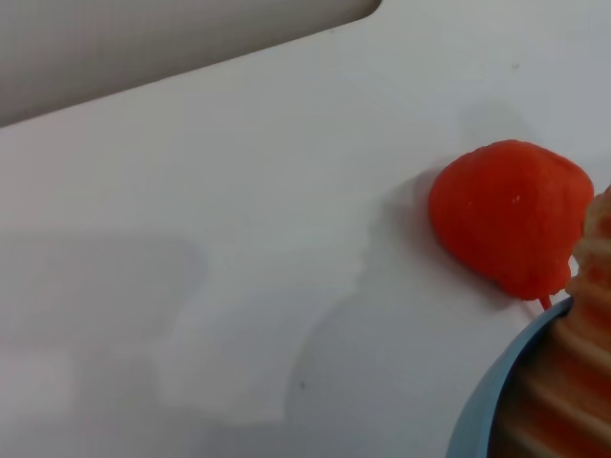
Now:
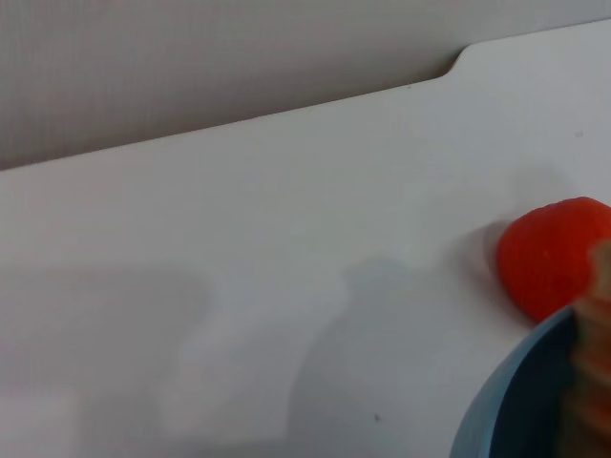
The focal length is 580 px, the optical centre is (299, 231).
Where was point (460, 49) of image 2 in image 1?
out of view
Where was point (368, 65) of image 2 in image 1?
[288, 11]
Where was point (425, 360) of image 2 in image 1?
[355, 320]
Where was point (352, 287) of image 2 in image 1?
[277, 253]
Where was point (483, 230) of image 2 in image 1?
[415, 180]
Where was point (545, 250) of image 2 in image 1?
[472, 198]
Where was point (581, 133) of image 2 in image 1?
[519, 66]
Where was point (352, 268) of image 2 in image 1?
[277, 233]
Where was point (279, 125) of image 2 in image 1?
[192, 85]
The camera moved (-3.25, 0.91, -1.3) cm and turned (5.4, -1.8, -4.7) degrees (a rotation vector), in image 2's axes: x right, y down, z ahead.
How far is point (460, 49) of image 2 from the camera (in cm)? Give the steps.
Same point in image 1: out of view, so can't triangulate
Depth: about 44.8 cm
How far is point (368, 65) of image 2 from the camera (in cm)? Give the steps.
Same point in image 1: (288, 11)
Lens distortion: small
Without the rotation = (288, 11) rotated by (-5.4, 1.8, 4.7) degrees = (322, 72)
Disparity in x = 322 - 368 = -46 px
Pixels from centre = 322 - 299 = 23 px
Depth = (focal length * move right - pixels from centre * move ahead) / disparity = (580 * (-3.25) - 23 * (-1.3)) / (-46) = (-1885 - (-29.9)) / (-46) = -1855.1 / (-46) = 40.3 cm
